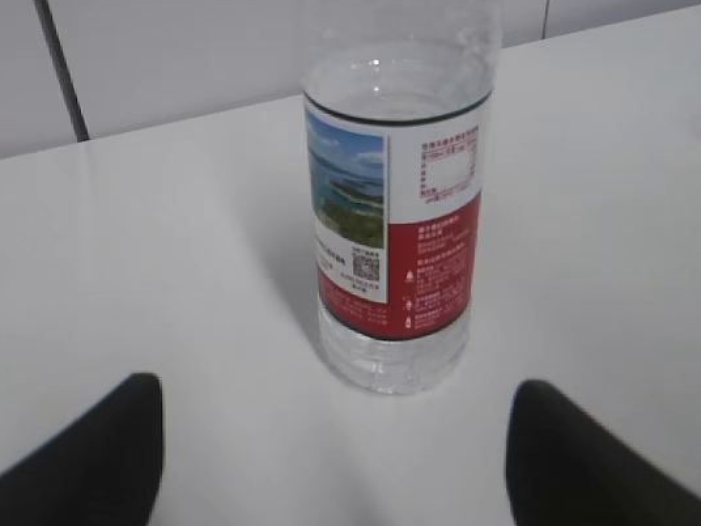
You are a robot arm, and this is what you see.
Question: whats closer to the camera the point at [576, 164] or the point at [98, 467]
A. the point at [98, 467]
B. the point at [576, 164]
Answer: A.

Question: From where this photo was taken, how far away is the point at [415, 111]?
A. 182 millimetres
B. 362 millimetres
C. 257 millimetres
D. 129 millimetres
Answer: A.

Question: Let me know the depth of the point at [149, 41].
A. 295 millimetres
B. 424 millimetres
C. 205 millimetres
Answer: B.

Question: Need the farther of the point at [43, 56] and the point at [232, 301] from the camera.
A. the point at [232, 301]
B. the point at [43, 56]
Answer: B.

Question: Tell me how far into the scene the point at [682, 233] sits, measured from the camera.
A. 330 millimetres
B. 471 millimetres
C. 162 millimetres
D. 232 millimetres
Answer: A.

